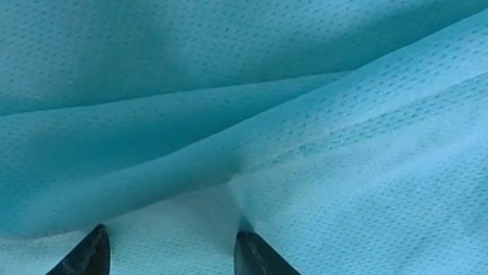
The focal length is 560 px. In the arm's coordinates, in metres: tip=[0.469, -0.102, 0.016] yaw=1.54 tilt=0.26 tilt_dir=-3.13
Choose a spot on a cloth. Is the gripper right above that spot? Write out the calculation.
Cloth: pixel (351, 44)
Where the gripper would land: (175, 239)
Gap right in the image ~ 0.037 m
Gap up in the image ~ 0.055 m
Image right, in the arm's axes = (cos(yaw), sin(yaw)) = (cos(1.54), sin(1.54)) = (0.031, 1.000)
Image up, in the arm's axes = (-sin(yaw), cos(yaw)) = (-1.000, 0.031)
Move = gap right * image right + gap up * image up = 0.037 * (0.031, 1.000) + 0.055 * (-1.000, 0.031) = (-0.054, 0.039) m
New position = tip + move = (0.469, -0.102) + (-0.054, 0.039) = (0.415, -0.063) m
Length of the move = sqrt((-0.054)**2 + 0.039**2) = 0.067 m
Lined up (within 0.02 m)? 0.067 >= 0.02, so no
